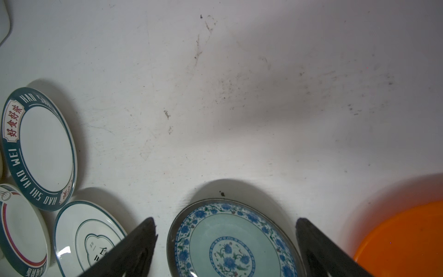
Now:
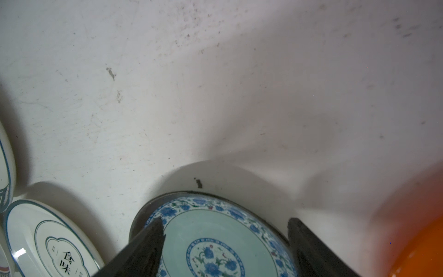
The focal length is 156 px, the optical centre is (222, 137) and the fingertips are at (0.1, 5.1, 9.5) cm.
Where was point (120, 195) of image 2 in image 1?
[159, 201]
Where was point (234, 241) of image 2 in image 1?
[249, 239]
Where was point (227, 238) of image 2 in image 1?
[243, 237]
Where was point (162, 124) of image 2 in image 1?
[199, 151]
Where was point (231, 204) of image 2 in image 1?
[250, 210]
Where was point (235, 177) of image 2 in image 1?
[250, 192]
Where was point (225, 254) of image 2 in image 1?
[241, 250]
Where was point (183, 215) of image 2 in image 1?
[211, 217]
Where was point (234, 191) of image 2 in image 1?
[250, 201]
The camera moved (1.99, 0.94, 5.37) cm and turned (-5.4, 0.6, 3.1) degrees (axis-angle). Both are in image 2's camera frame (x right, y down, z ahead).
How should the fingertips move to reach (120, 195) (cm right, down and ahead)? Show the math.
Match in image 1: (159, 201)
Lens distortion: small
With the camera's turn undone = (159, 201) rotated by (5.4, -0.6, -3.1) degrees = (162, 188)
Disparity in x = 162 - 120 = 42 px
Pixels from centre = 162 - 222 = -60 px
Depth = (focal length * move right - pixels from centre * move ahead) / disparity = (156 * 1.99 - (-60) * 5.37) / 42 = (310.44 - (-322.2)) / 42 = 632.64 / 42 = 15.1 cm
Right of the camera: about -10.0 cm
Down from the camera: about 5.2 cm
From the fingertips = (right, down, depth) - fingertips = (-10.0, 5.2, 15.1) - (0.1, 5.1, 9.5) = (-10.1, 0.1, 5.6) cm
Between the fingers? no
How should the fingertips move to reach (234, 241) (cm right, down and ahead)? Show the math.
Match in image 1: (249, 239)
Lens distortion: small
With the camera's turn undone = (249, 239) rotated by (5.4, -0.6, -3.1) degrees = (251, 218)
Disparity in y = 218 - 241 = -23 px
Pixels from centre = 218 - 137 = 81 px
Depth = (focal length * move down - pixels from centre * move ahead) / disparity = (156 * 0.94 - 81 * 5.37) / (-23) = (146.64 - 434.97) / (-23) = -288.33 / (-23) = 12.5 cm
Right of the camera: about 0.9 cm
Down from the camera: about 7.8 cm
From the fingertips = (right, down, depth) - fingertips = (0.9, 7.8, 12.5) - (0.1, 5.1, 9.5) = (0.8, 2.7, 3.0) cm
Between the fingers? no
